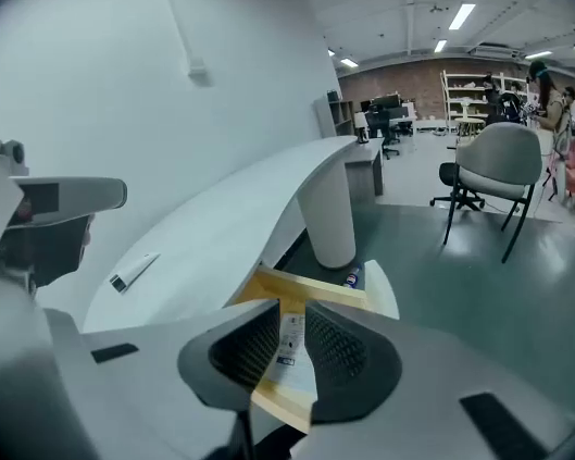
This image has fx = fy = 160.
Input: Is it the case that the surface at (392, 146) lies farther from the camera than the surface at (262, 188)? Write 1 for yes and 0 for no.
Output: 1
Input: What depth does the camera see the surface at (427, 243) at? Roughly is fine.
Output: 931 millimetres
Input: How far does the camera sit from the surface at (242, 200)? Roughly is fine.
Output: 416 millimetres
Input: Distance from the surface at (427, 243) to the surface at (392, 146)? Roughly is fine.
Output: 3719 millimetres
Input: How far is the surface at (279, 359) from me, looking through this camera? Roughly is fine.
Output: 285 millimetres
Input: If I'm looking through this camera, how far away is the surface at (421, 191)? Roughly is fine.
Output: 1747 millimetres
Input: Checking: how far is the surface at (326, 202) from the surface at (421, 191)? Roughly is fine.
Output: 1848 millimetres
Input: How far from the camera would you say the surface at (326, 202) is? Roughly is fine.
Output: 786 millimetres
